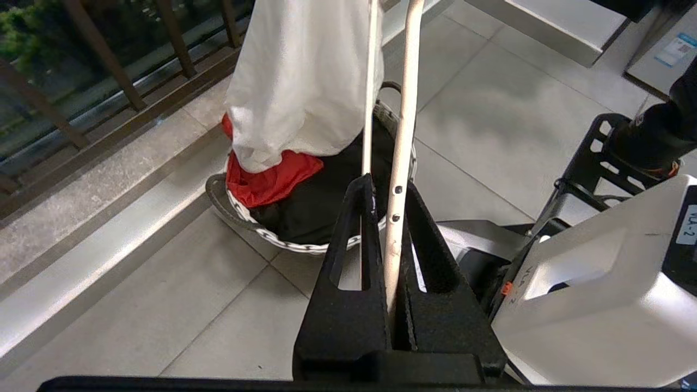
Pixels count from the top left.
Of the surface at x=98, y=111 and the surface at x=164, y=345, the camera is farther from the surface at x=164, y=345.
From the viewpoint of this photo, the surface at x=494, y=235 is 74.3 centimeters away.
From the viewpoint, the surface at x=282, y=327 is farther than the surface at x=122, y=82 by approximately 22.0 centimeters.
The surface at x=280, y=355 lies at roughly 83.4 centimeters from the camera.
The surface at x=510, y=86 lies at roughly 127.8 centimeters from the camera.
The distance separating the surface at x=98, y=111 and the surface at x=510, y=86 is roughly 125.3 centimeters.
The surface at x=494, y=235 lies at a distance from the surface at x=280, y=355 of about 56.1 centimeters.
